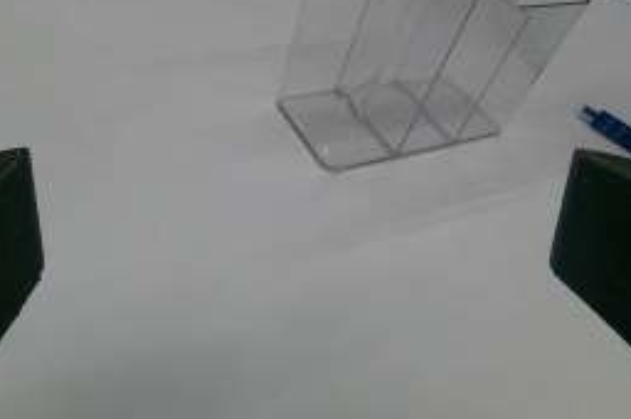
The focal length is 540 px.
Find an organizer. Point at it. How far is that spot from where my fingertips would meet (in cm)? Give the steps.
Where the fingertips would meet: pixel (309, 172), depth ≈ 11.2 cm
Organizer: pixel (437, 18), depth ≈ 21.2 cm
Forward = object depth − fingertip depth = 21.2 − 11.2 = 10.0 cm
Right of the fingertips ≈ 6.0 cm
Down from the fingertips ≈ -6.0 cm
Total distance = √(forward² + right² + down²) = √(10.0² + 6.0² + (-6.0)²) = 13.1 cm
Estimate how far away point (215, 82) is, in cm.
29.9
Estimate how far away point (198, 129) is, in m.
0.268
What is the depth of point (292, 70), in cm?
27.2
